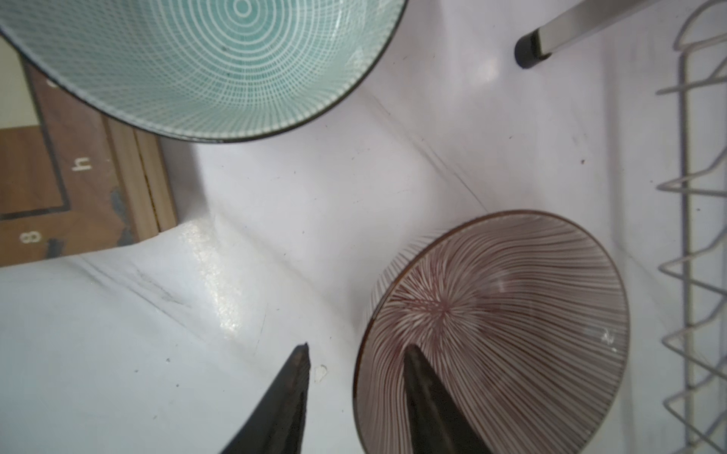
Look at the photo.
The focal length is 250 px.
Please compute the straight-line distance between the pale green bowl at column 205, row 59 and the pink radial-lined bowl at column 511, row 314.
189 mm.
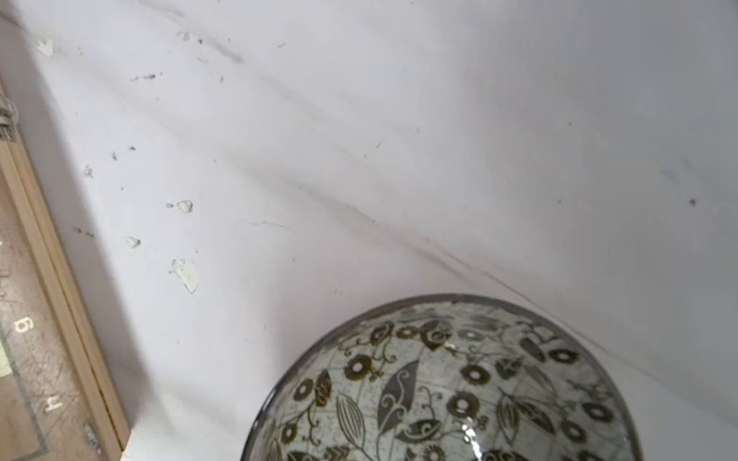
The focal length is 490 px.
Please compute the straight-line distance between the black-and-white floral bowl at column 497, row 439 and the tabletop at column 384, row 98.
125 mm.
